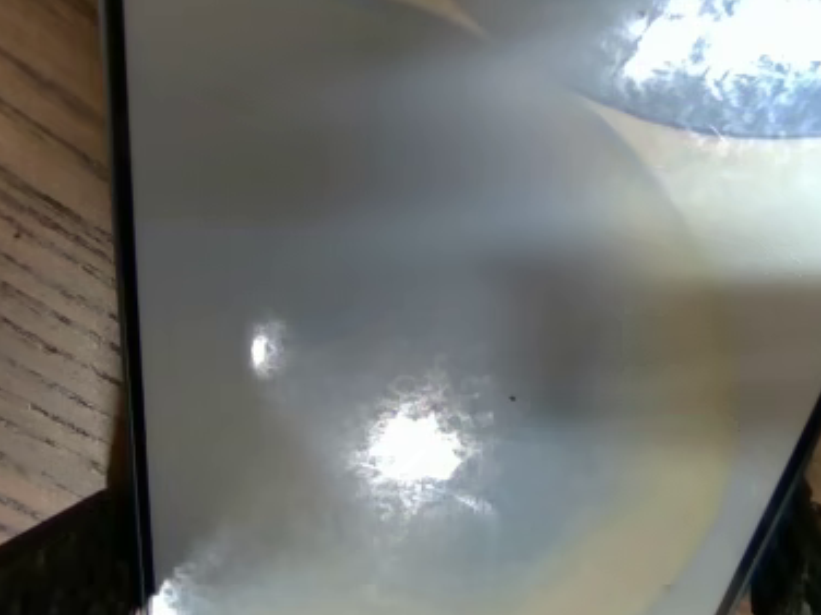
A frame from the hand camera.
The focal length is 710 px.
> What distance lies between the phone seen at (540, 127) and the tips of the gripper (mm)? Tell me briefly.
From the fingertips, the distance to the phone seen at (540, 127) comes to 56 mm.
